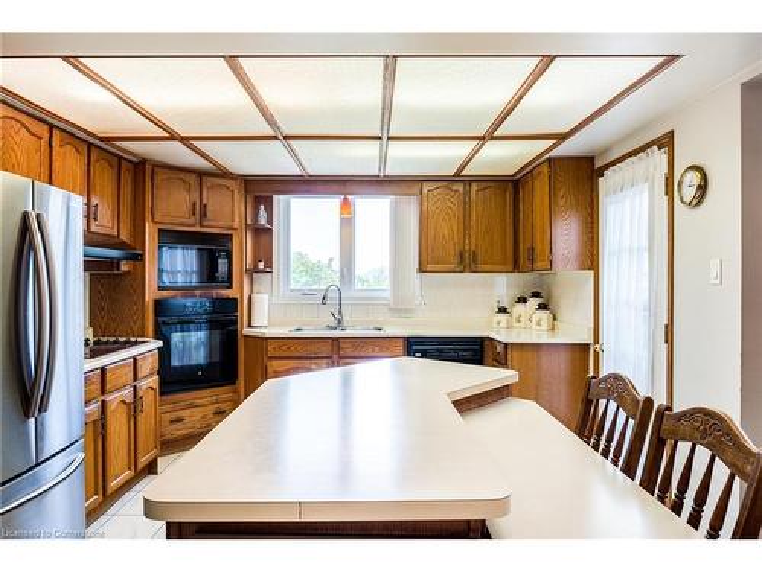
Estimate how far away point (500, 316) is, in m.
4.473
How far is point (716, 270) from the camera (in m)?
2.307
